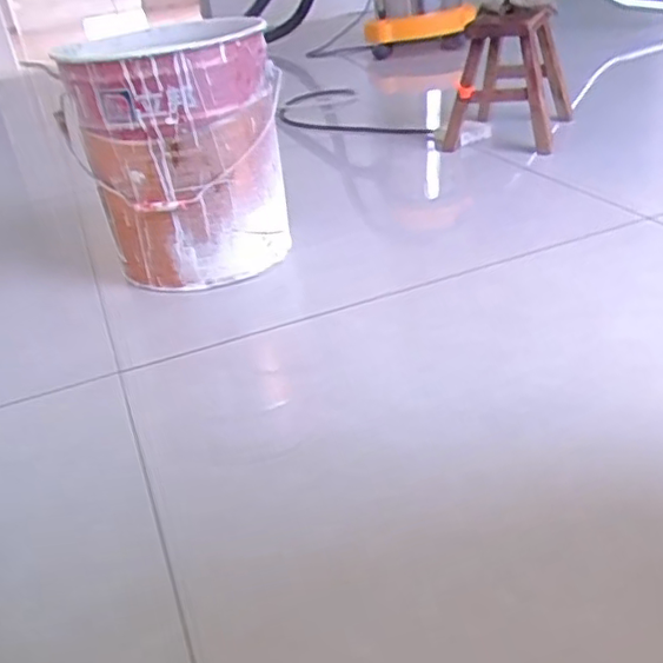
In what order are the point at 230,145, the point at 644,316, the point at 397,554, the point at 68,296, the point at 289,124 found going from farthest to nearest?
the point at 289,124, the point at 68,296, the point at 230,145, the point at 644,316, the point at 397,554

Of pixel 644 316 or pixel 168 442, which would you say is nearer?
pixel 168 442

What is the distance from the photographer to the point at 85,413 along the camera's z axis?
781mm

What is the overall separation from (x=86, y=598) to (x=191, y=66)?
0.631 metres

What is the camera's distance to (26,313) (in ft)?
3.364

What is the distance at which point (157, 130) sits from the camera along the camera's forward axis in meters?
0.918

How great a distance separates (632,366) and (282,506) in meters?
0.399

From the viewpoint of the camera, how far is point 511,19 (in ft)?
4.408

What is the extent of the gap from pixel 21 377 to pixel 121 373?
12.4 cm

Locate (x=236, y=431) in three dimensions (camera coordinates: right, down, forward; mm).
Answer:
(-100, 105, 729)

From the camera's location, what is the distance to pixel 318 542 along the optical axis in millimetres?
576

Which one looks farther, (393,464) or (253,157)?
(253,157)

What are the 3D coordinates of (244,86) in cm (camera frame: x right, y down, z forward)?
(-11.8, -33.1, 95.1)

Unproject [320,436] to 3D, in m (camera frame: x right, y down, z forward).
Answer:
(-0.011, 0.107, 0.709)

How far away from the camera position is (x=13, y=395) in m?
0.835

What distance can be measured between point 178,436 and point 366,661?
1.109 ft

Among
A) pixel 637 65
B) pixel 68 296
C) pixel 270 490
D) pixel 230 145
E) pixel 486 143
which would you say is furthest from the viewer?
pixel 637 65

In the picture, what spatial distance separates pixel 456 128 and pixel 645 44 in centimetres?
145.2

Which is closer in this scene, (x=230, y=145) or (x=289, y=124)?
(x=230, y=145)

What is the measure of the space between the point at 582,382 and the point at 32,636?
0.556 meters

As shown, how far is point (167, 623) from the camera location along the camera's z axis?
519 mm

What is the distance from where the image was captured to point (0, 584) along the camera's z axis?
577 millimetres

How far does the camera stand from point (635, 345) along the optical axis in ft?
2.519
